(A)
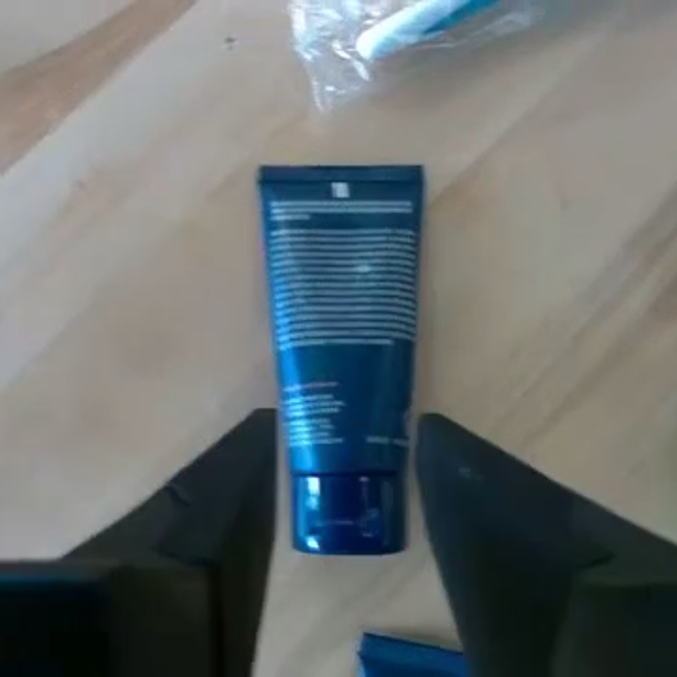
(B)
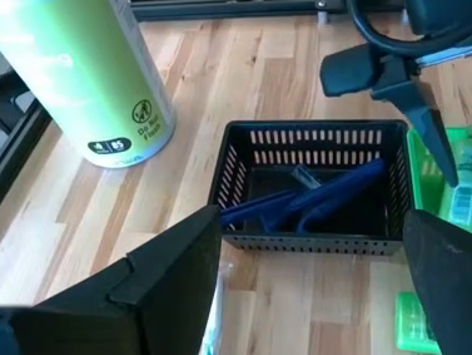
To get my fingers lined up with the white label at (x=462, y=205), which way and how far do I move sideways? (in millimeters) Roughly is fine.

Right 118 millimetres

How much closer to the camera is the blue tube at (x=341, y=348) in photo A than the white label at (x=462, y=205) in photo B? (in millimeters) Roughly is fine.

138 millimetres

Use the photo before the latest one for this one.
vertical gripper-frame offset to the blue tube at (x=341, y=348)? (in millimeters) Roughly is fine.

Up 6 millimetres

